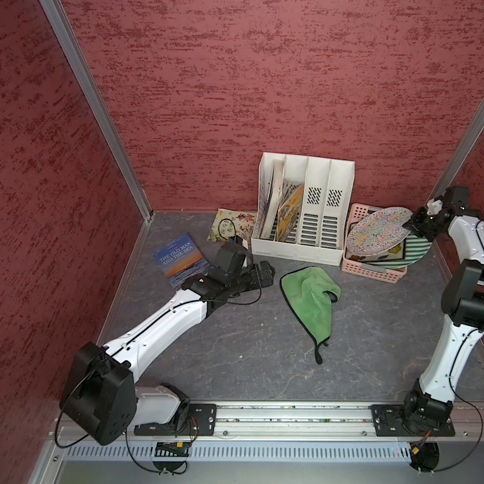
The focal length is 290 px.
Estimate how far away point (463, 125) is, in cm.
96.5
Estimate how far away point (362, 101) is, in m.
0.90
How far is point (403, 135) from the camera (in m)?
1.00
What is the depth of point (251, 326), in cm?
92.1
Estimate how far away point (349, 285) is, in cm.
100.7
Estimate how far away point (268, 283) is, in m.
0.74
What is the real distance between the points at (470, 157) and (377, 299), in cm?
58.4
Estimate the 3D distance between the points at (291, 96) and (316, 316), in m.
0.69
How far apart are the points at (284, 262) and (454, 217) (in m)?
0.55
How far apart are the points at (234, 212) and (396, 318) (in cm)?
73.3
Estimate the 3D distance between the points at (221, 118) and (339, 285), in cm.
67.6
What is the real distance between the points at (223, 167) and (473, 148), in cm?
87.7
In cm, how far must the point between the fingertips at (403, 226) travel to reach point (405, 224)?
1.4
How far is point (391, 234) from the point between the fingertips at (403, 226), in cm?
4.9
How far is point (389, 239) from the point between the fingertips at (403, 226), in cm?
6.8
